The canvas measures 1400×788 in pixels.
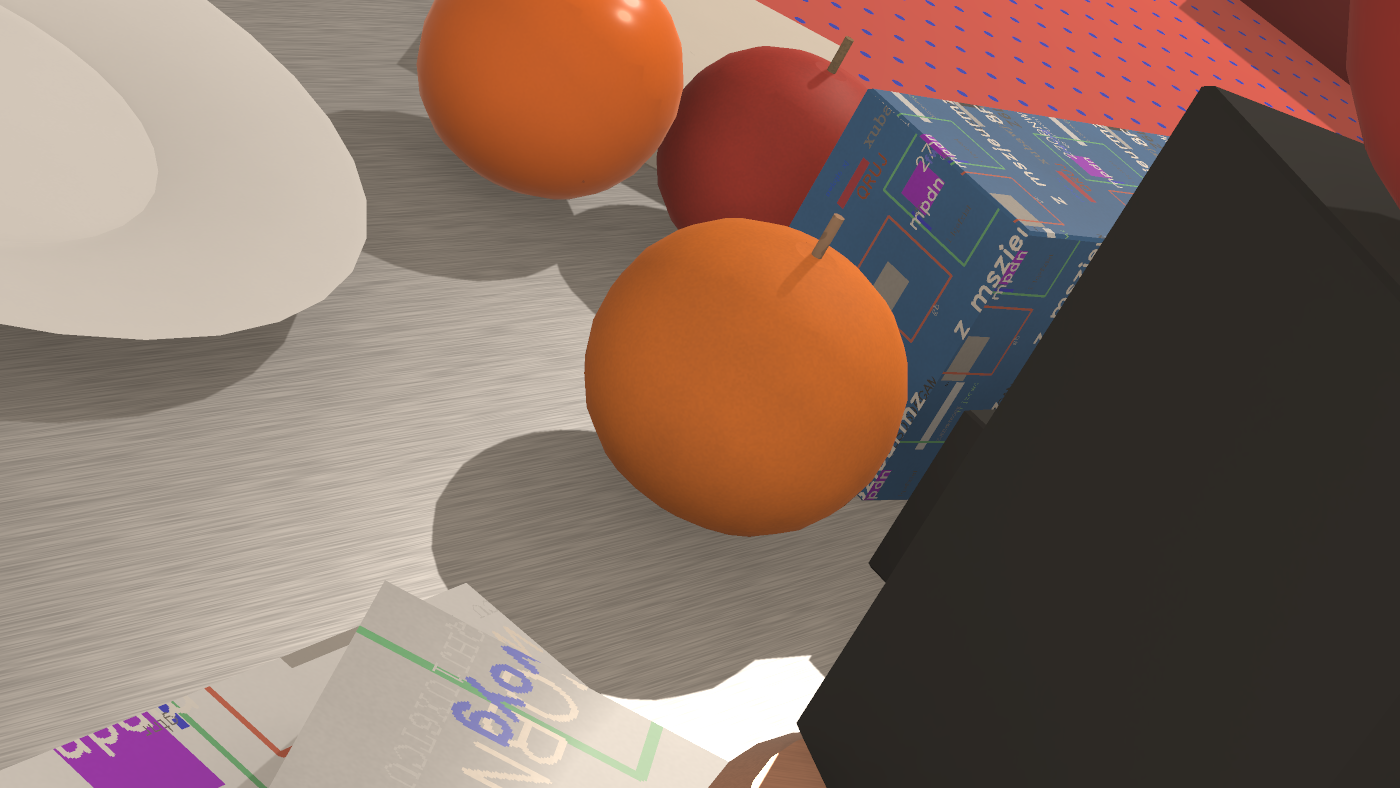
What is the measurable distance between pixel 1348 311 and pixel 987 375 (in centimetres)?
36.7

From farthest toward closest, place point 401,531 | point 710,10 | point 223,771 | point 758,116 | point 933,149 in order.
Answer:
point 710,10 > point 758,116 > point 933,149 > point 401,531 > point 223,771

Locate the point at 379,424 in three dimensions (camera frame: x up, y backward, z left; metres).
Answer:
(-0.006, -0.541, 0.067)

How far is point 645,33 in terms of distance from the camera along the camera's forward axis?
2.119ft

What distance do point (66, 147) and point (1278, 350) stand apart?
371 mm

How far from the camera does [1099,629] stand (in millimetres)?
269

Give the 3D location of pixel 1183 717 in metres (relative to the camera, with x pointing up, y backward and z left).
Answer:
(-0.032, -0.255, -0.048)

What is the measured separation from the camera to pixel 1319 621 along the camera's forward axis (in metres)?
0.24

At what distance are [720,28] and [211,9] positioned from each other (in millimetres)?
199

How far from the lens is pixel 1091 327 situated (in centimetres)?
28.3

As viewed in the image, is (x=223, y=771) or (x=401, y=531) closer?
(x=223, y=771)

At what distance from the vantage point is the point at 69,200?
548 millimetres

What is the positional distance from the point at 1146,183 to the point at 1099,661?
5.2 cm

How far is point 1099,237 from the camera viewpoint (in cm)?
60.8

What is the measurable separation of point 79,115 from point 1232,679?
15.50 inches

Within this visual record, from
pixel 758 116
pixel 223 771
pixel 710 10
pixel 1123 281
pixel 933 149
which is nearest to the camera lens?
pixel 1123 281

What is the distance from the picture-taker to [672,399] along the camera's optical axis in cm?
53.5

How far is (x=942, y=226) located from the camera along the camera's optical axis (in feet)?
1.98

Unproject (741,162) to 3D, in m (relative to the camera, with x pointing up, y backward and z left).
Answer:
(0.059, -0.663, -0.011)

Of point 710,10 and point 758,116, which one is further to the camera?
point 710,10

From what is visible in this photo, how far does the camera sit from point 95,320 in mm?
493

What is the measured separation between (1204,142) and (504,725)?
13.1 cm
